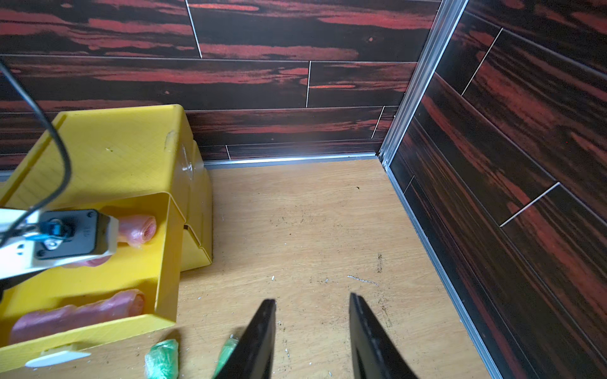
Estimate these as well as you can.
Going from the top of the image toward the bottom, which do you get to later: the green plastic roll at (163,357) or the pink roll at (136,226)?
The green plastic roll.
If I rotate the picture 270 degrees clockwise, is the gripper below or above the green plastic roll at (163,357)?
Above.
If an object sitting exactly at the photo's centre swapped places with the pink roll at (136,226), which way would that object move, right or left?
Left.
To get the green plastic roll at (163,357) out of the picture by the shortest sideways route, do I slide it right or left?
Left.
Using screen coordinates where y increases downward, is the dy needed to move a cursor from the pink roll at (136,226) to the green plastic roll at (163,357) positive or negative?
Positive.
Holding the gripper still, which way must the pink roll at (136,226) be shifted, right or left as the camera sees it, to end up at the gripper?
Right.
